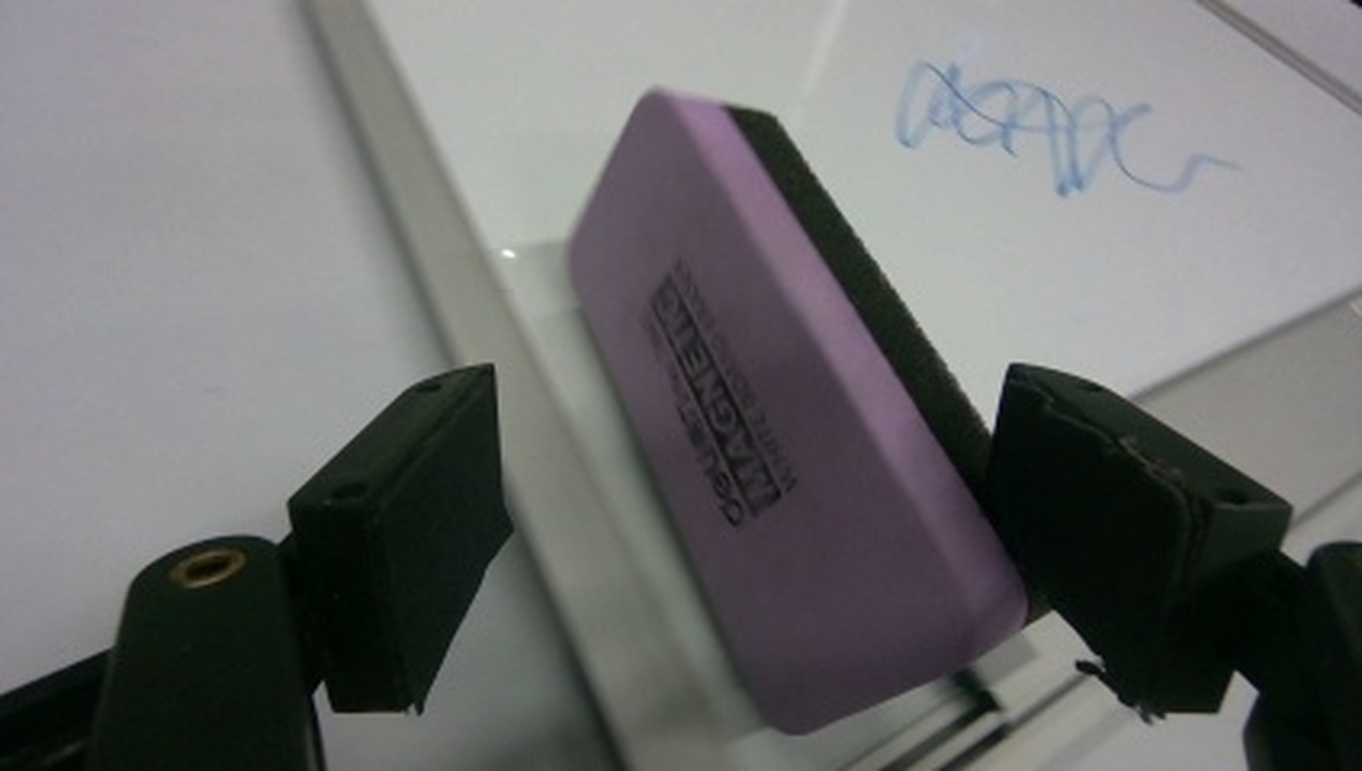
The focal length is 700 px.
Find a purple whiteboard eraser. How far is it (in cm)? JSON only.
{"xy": [862, 589], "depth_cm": 10.9}
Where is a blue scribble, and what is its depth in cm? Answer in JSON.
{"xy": [994, 114], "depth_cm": 26.7}
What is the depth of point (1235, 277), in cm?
23.9
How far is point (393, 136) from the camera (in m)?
0.194
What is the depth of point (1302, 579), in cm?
6.1
